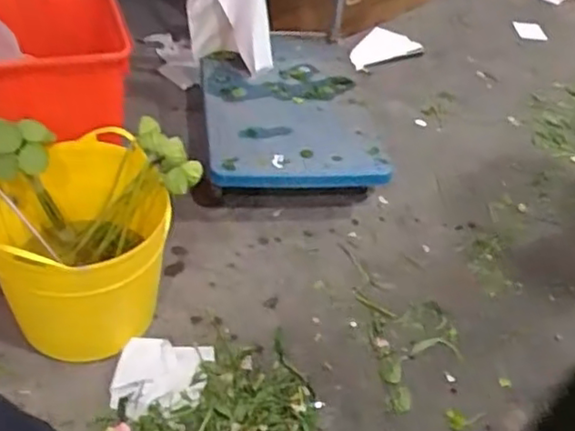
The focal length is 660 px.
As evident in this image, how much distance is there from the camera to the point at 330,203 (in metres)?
2.42

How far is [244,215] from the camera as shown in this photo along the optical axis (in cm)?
227.6

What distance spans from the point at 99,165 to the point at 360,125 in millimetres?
973

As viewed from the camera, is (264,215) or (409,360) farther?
(264,215)

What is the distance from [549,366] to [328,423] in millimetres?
675

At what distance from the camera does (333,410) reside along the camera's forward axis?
1.74 meters

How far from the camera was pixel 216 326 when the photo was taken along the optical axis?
6.189ft

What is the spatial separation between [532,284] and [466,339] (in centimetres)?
32.0

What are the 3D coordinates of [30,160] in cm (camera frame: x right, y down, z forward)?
(-60.5, -13.0, 154.9)

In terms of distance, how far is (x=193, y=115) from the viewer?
97.96 inches

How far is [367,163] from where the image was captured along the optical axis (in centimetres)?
218.4

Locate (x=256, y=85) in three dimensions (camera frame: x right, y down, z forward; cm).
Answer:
(-11.7, -48.7, 247.1)

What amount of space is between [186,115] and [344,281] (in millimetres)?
923

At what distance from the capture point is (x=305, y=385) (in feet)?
5.78

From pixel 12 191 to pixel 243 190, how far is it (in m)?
0.77

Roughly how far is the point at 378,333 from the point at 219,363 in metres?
0.47

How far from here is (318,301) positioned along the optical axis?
6.577 feet

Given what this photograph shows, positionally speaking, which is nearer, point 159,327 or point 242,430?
point 242,430

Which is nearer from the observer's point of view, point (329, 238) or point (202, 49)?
point (329, 238)

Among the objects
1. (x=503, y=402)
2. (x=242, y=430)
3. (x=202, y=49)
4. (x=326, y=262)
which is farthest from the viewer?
(x=202, y=49)

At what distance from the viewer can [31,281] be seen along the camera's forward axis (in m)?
1.43

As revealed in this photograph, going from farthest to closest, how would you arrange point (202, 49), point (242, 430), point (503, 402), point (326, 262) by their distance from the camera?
point (202, 49), point (326, 262), point (503, 402), point (242, 430)

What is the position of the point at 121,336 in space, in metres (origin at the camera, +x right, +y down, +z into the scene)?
(-0.440, 0.322, 1.746)
